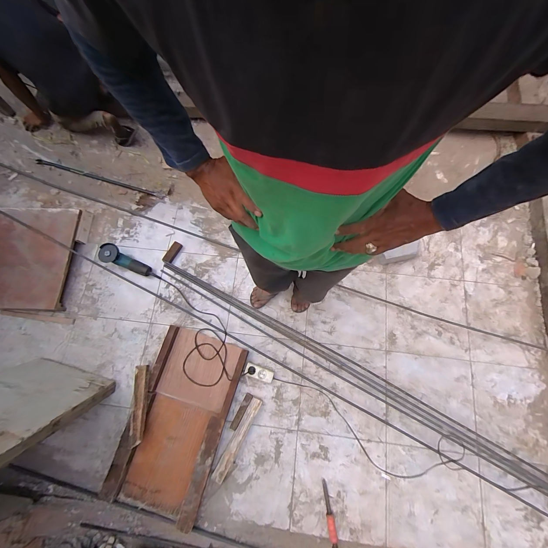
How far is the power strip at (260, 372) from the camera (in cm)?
123.3
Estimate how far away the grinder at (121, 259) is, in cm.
136.7
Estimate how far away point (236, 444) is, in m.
1.151
